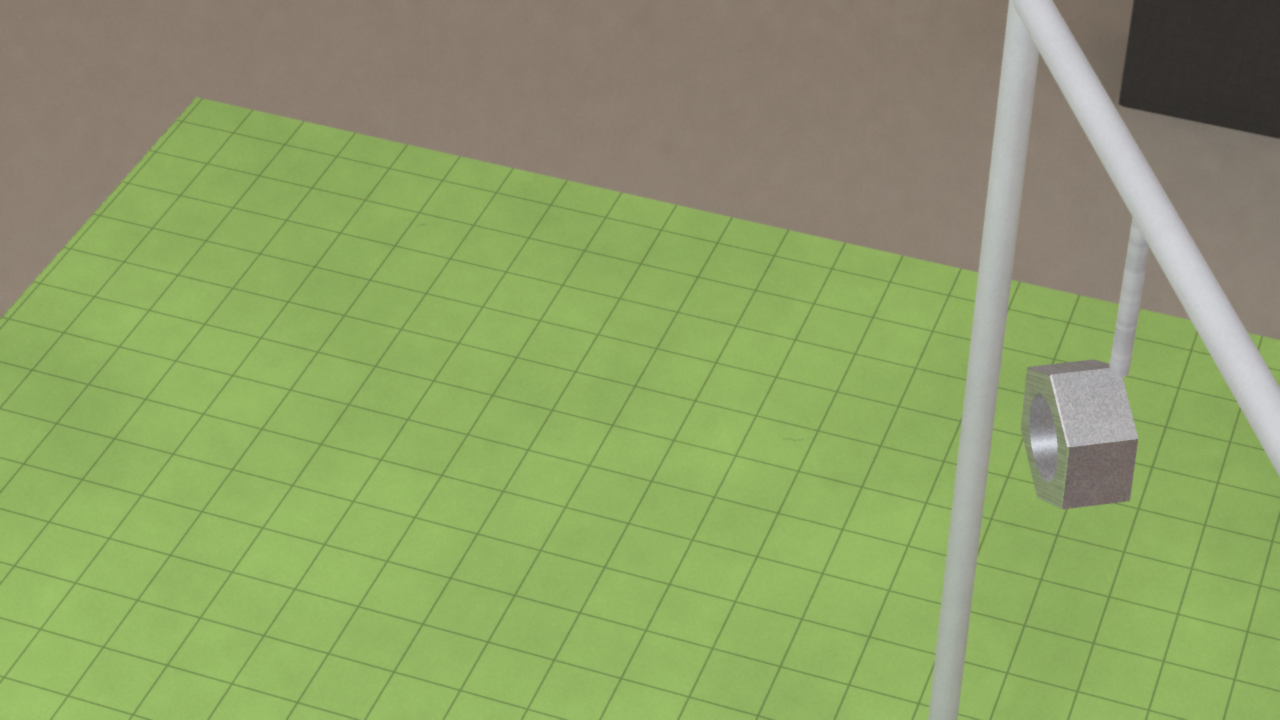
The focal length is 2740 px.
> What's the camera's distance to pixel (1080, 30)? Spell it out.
Two hundred fifty centimetres.
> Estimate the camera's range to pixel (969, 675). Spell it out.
Eighty centimetres.
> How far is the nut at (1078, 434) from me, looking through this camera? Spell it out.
Fifty-one centimetres.
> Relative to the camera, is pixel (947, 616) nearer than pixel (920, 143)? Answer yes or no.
Yes.
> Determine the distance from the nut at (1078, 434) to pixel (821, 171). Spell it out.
One hundred eighty-three centimetres.
